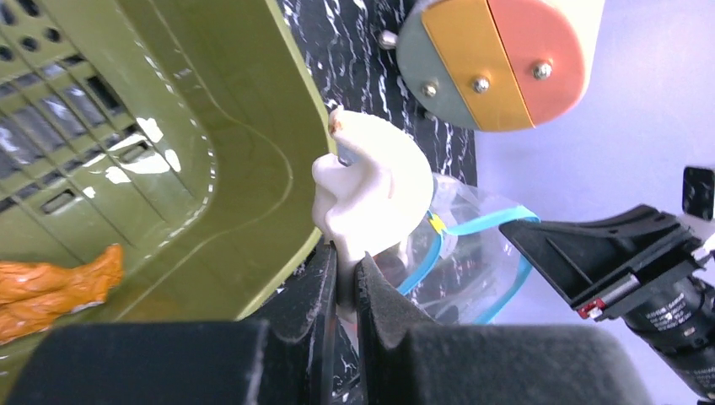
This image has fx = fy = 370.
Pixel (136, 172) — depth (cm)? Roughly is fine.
29 cm

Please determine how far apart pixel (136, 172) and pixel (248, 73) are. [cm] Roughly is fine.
13 cm

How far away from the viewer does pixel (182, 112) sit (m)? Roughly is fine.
0.32 m

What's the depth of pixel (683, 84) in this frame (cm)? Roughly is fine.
56 cm

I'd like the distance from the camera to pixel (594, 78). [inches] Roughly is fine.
25 in

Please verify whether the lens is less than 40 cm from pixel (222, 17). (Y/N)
Y

